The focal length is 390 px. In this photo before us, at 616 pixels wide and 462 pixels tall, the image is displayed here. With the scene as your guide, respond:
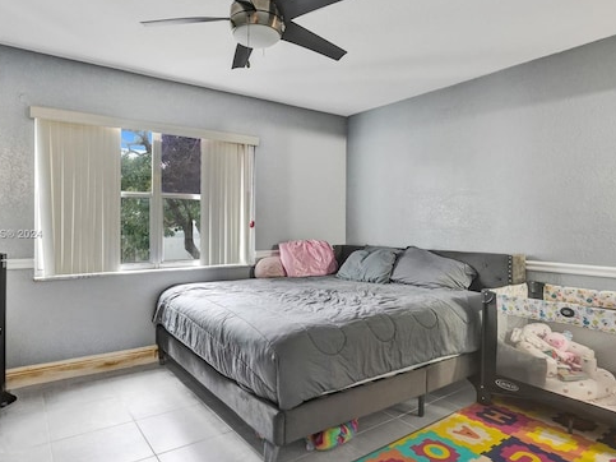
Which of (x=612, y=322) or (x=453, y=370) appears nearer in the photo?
(x=612, y=322)

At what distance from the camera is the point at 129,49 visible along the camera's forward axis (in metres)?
2.92

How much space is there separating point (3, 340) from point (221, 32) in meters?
2.59

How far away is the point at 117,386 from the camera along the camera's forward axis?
2936 millimetres

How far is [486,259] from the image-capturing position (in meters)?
3.40

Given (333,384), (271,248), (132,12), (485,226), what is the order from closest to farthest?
(333,384) → (132,12) → (485,226) → (271,248)

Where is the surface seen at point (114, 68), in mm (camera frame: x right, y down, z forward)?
(-1660, -1389, 3295)

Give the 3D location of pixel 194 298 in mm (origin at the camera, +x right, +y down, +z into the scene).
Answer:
(-856, 504, 2913)

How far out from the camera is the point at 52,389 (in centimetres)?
283

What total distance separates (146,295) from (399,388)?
2.30 metres

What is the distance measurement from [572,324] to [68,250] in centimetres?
357

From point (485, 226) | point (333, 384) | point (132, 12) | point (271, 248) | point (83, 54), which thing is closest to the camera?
point (333, 384)

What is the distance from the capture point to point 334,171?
4.86 meters

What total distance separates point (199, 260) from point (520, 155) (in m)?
3.02

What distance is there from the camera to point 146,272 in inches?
136

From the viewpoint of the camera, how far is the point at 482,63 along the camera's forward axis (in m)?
3.33

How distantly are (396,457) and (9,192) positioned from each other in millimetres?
3180

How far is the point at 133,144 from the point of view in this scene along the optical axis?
3502 millimetres

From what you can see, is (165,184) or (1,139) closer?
(1,139)

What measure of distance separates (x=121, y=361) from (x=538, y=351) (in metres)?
3.14

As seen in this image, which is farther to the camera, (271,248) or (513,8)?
(271,248)

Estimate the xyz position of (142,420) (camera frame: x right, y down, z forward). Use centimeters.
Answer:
(-104, 119, 241)

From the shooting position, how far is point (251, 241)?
4.10 meters
